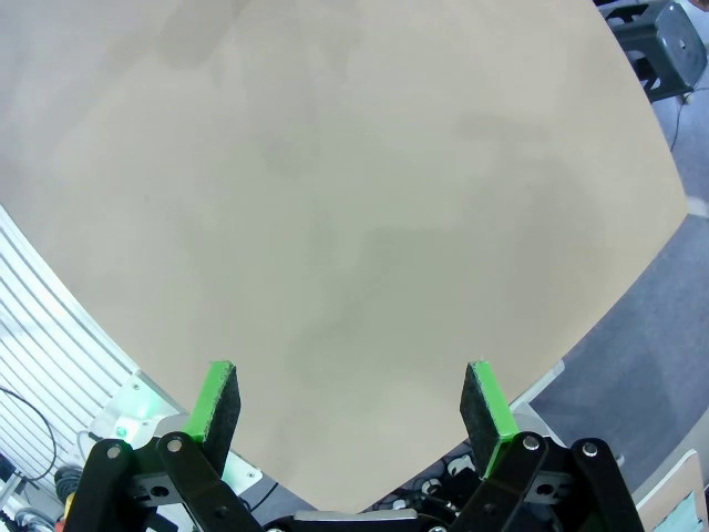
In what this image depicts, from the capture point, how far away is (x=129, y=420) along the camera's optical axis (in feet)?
1.542

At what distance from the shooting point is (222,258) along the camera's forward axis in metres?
0.326

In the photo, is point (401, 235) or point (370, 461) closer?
point (401, 235)

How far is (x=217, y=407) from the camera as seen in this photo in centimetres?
10.9

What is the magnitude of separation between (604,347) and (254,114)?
5.637ft

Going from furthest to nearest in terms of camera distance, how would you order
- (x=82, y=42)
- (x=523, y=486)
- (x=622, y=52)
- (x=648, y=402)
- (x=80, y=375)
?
(x=648, y=402) > (x=80, y=375) > (x=622, y=52) > (x=82, y=42) > (x=523, y=486)

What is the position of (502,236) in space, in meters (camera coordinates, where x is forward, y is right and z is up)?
(0.360, 0.137, 0.036)

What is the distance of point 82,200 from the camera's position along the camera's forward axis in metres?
0.291

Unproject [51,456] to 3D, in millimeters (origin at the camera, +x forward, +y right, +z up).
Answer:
(493, -521, -310)

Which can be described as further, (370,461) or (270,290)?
(370,461)

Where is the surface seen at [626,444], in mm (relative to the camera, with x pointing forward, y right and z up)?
(1721, 1490, -940)

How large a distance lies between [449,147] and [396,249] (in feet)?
0.331

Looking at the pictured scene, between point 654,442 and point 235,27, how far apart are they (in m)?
2.689

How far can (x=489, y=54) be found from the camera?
31.3 centimetres

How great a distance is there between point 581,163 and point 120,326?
0.476m

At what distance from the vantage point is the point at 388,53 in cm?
30.1

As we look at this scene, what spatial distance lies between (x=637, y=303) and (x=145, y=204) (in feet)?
6.056

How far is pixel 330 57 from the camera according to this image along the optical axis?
29.6 centimetres

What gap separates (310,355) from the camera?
1.183ft

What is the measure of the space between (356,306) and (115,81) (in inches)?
11.53

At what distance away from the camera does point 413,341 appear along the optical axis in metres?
0.374

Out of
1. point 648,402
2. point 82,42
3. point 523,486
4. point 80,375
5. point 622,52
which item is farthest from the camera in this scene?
point 648,402
